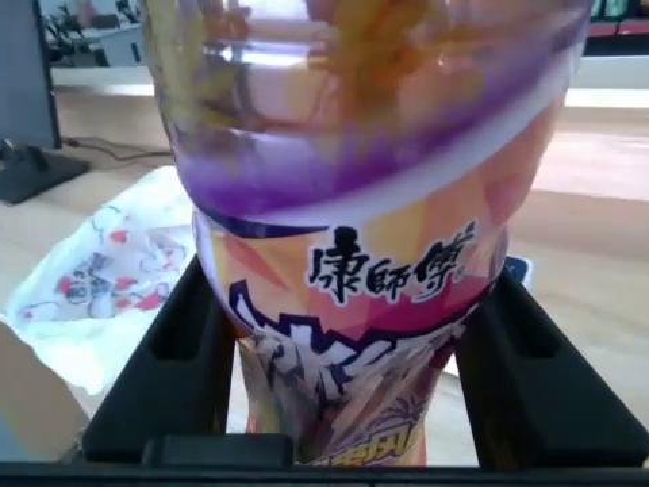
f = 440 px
What's the range from the camera to the bottle at 364,230?
A. 67 mm
B. 30 mm
Answer: A
Between the spot at pixel 433,271 and the spot at pixel 442,403, what's closest to the camera?
A. the spot at pixel 433,271
B. the spot at pixel 442,403
Answer: A
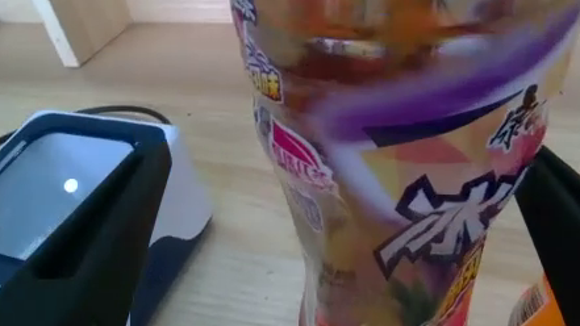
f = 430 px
What's the range from the camera to the scanner at 33,214?
A. 312 mm
B. 185 mm
C. 528 mm
Answer: B
Between the spot at pixel 413,162 and the spot at pixel 555,207, what's closest to the camera?
A. the spot at pixel 413,162
B. the spot at pixel 555,207
Answer: A
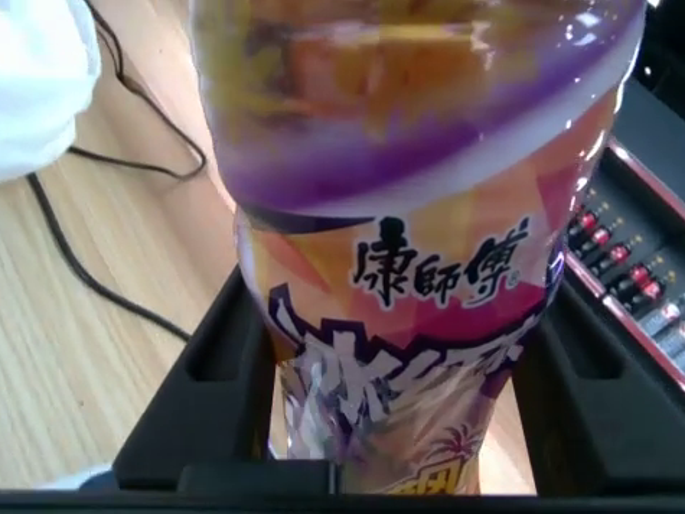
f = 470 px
What's the range from the camera to the bottle at 400,212?
A. 65 mm
B. 14 mm
C. 30 mm
Answer: A
Between the spot at pixel 338,166 and the spot at pixel 163,315, what's closest to the camera?
A. the spot at pixel 163,315
B. the spot at pixel 338,166
Answer: B
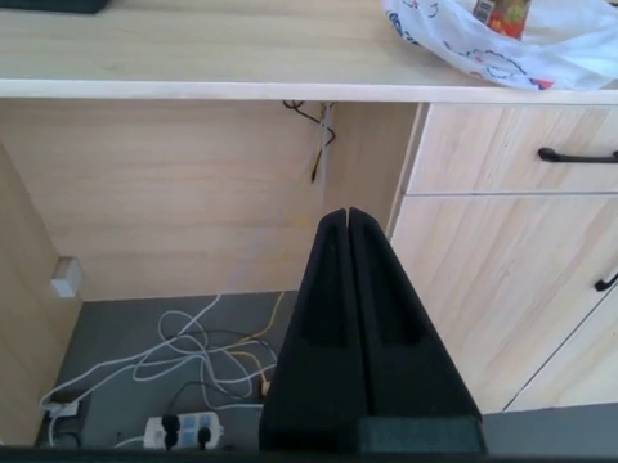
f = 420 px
What's the range from the camera to the white plastic shopping bag at 576,52?
A. 795 mm
B. 1573 mm
C. 203 mm
D. 402 mm
Answer: D
Between the power strip at 184,425 and the spot at pixel 507,76, what's closest to the camera?
A. the power strip at 184,425
B. the spot at pixel 507,76
Answer: B
